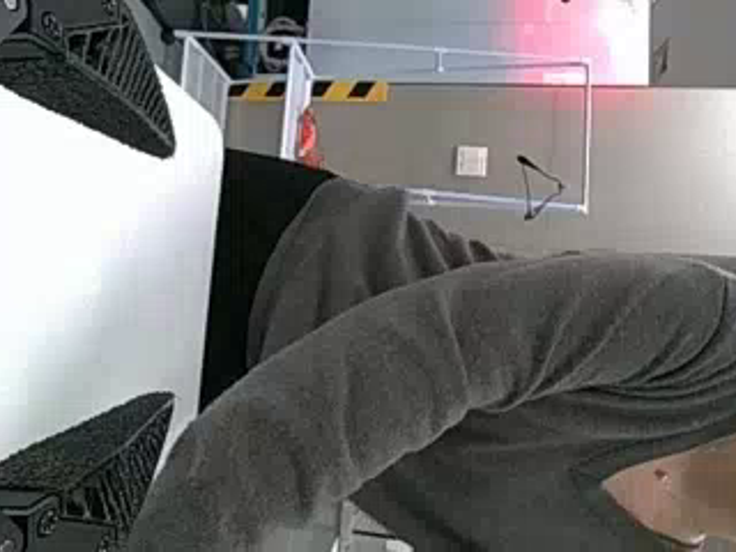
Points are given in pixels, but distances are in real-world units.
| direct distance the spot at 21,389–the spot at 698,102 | 2.37 meters. |
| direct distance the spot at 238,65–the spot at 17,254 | 2.18 meters. |
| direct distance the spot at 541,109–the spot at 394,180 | 0.67 meters. |
